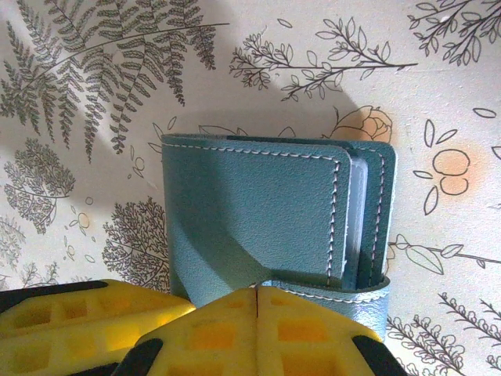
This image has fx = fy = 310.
in-plane offset from the tool axis to the small teal stitched-leather pouch @ (287, 215) (centimeters)	right: 0.9, then up: 2.6
